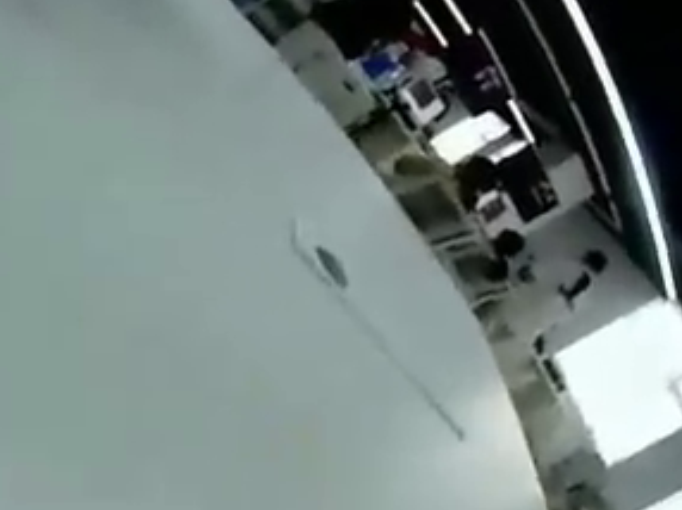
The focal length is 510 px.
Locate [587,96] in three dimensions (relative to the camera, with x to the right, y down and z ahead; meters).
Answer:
(2.671, -1.877, 4.941)

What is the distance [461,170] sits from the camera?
260.0 cm

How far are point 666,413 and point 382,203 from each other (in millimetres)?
4944

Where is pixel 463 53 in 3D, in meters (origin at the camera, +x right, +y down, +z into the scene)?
(0.817, -1.400, 3.184)

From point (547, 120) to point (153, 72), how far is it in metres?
7.108

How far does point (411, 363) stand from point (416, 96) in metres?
3.177

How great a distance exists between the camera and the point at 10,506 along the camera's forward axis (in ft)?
0.318

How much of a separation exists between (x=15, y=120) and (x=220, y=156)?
7.18 inches

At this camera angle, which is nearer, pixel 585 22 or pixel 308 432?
pixel 308 432

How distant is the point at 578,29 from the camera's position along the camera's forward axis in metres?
3.638

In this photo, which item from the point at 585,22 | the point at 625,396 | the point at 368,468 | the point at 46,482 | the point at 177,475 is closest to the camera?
the point at 46,482

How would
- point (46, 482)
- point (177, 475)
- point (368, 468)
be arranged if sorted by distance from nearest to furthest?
point (46, 482)
point (177, 475)
point (368, 468)

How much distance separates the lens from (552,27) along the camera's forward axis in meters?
4.601

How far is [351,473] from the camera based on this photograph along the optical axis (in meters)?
0.261

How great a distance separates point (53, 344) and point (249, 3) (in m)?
3.024

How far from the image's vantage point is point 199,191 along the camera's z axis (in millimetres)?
297

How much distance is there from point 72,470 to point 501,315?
368.1 cm

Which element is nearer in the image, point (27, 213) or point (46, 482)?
point (46, 482)

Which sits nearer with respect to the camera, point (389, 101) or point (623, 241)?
point (389, 101)

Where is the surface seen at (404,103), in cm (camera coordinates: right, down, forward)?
(42.0, -103.5, 330.0)

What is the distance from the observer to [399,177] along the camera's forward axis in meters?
2.693

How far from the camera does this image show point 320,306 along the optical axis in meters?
0.362

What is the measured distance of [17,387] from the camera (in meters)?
0.121
